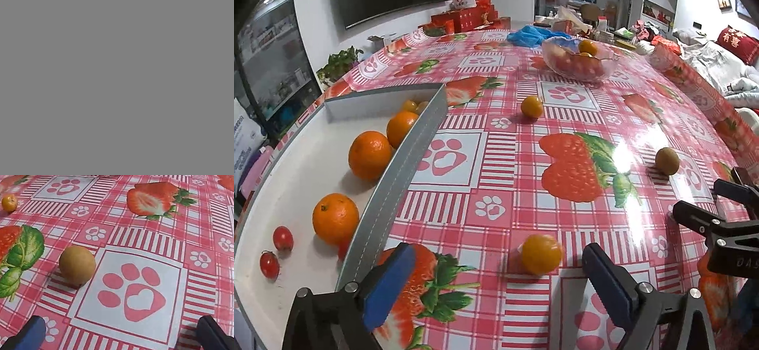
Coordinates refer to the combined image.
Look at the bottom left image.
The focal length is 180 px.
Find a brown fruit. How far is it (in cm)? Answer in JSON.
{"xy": [77, 265], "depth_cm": 11.7}
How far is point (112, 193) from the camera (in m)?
0.205
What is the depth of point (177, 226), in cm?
17.0
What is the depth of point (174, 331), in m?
0.111
